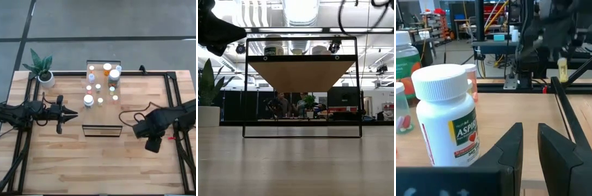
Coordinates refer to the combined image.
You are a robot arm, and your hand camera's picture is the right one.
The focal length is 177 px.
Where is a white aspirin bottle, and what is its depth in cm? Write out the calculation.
Location: (445, 117)
Endpoints: (418, 120), (475, 112)
Apparent span = √((475 - 418)² + (120 - 112)²) = 58 px
Real span ≈ 4.8 cm
Depth = focal length × real span / apparent span = 177 × 4.8 / 58 = 14.6 cm
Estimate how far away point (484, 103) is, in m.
0.297
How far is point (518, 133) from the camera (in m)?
0.089
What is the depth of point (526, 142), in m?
0.203
